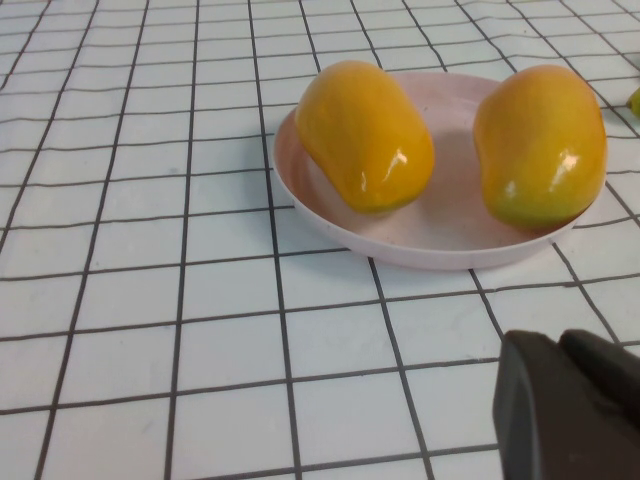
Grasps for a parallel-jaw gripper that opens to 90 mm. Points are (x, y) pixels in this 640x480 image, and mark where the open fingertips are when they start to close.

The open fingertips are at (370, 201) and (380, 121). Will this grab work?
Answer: No

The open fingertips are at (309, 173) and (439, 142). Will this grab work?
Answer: Yes

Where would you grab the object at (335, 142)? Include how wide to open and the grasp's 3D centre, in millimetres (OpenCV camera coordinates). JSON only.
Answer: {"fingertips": [[299, 165], [430, 127]], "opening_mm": 81, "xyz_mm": [28, -57, 334]}

